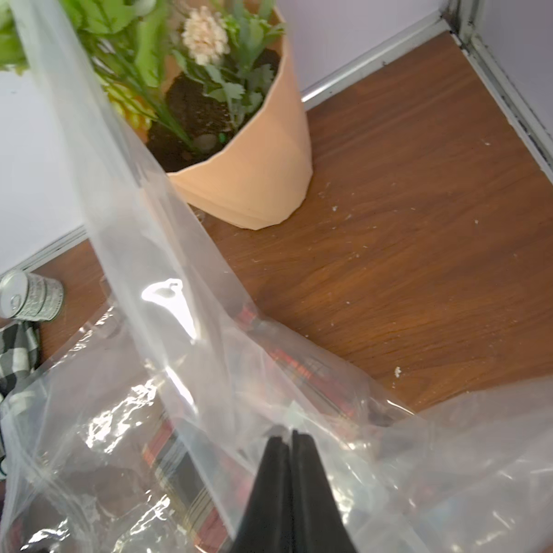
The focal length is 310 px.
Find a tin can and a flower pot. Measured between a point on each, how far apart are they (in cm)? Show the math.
Tin can: at (30, 294), depth ≈ 51.5 cm
Flower pot: at (248, 185), depth ≈ 34.1 cm
Difference in the image plane ≈ 39.7 cm
Depth difference = 51.5 − 34.1 = 17.4 cm
Straight-line distance = √(difference in the image plane² + depth difference²) = √(39.7² + 17.4²) = 43.3 cm
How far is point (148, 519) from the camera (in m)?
0.380
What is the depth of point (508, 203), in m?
0.365
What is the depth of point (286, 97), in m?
0.288
